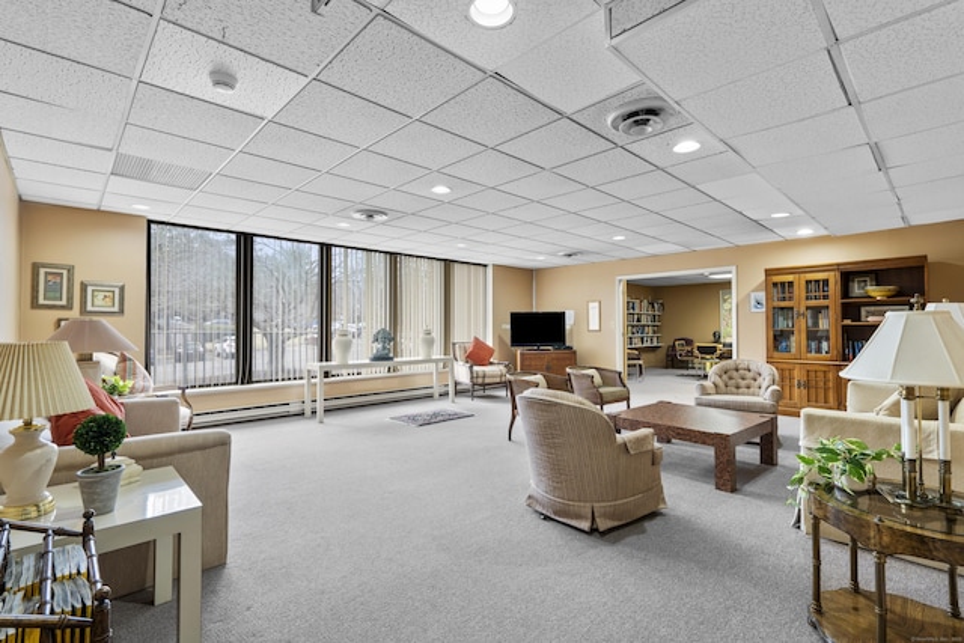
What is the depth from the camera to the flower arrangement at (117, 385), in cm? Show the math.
Edges: (101, 385), (133, 385)
Real span across the view ≈ 27.5 cm
Span in the image = 133 - 101 = 32 px
Focal length ≈ 450 px
Depth = focal length * real span / span in the image = 450 * 27.5 / 32 = 386.7 cm
